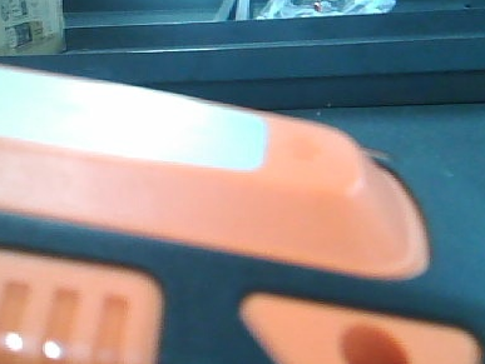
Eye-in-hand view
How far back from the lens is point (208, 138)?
Roughly 8.2 centimetres from the viewpoint.
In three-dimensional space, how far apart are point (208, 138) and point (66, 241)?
roughly 2.7 centimetres
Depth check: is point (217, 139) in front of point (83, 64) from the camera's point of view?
Yes.
